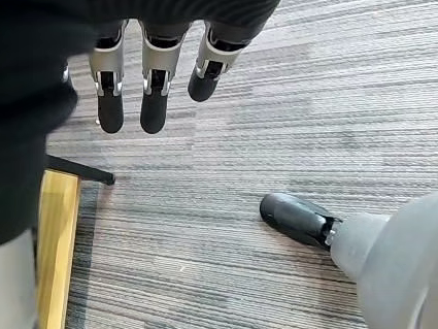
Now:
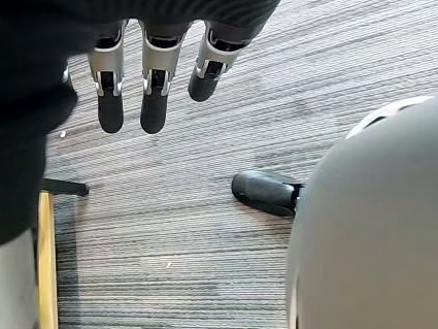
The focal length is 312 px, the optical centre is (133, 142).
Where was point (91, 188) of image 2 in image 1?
[117, 178]
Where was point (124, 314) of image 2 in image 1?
[129, 306]
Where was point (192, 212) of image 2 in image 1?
[214, 223]
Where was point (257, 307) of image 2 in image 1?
[263, 328]
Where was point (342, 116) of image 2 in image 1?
[389, 156]
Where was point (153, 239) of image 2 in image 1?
[170, 241]
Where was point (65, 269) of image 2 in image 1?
[80, 252]
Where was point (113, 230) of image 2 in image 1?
[133, 224]
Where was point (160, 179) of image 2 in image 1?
[187, 184]
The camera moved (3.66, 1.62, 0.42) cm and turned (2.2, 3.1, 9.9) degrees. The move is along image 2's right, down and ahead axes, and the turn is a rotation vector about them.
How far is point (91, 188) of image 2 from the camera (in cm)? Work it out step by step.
Same point in image 1: (117, 178)
Lens distortion: small
Corrected for the turn = (117, 178) rotated by (-2.2, -3.1, -9.9) degrees = (108, 194)
Disparity in x = 108 − 91 = 17 px
Pixels from centre = 108 − 133 = -25 px
Depth = (focal length × move right − pixels from centre × move ahead) ÷ disparity = (312 × 3.66 − (-25) × 0.42) ÷ 17 = (1141.92 − (-10.5)) ÷ 17 = 1152.42 ÷ 17 = 67.8 cm
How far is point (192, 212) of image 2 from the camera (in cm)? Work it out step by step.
Same point in image 1: (214, 223)
Lens distortion: small
Corrected for the turn = (214, 223) rotated by (-2.2, -3.1, -9.9) degrees = (211, 221)
Disparity in x = 211 − 192 = 19 px
Pixels from centre = 211 − 133 = 78 px
Depth = (focal length × move right − pixels from centre × move ahead) ÷ disparity = (312 × 3.66 − 78 × 0.42) ÷ 19 = (1141.92 − 32.76) ÷ 19 = 1109.16 ÷ 19 = 58.4 cm
